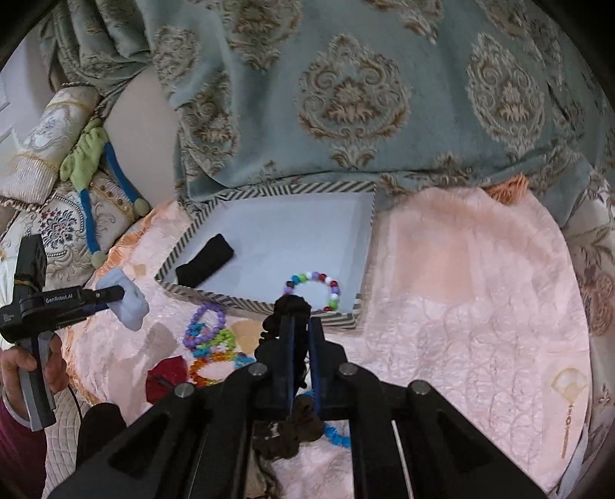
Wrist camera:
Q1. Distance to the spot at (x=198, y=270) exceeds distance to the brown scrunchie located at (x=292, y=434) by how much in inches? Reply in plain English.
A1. Just about 7.6 inches.

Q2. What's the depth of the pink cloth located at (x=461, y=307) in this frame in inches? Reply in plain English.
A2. The depth is 8.0 inches.

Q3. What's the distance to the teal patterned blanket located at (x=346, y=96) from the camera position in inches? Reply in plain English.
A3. Approximately 12.7 inches.

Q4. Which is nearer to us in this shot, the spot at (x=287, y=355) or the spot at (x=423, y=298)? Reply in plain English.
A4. The spot at (x=287, y=355) is the nearer one.

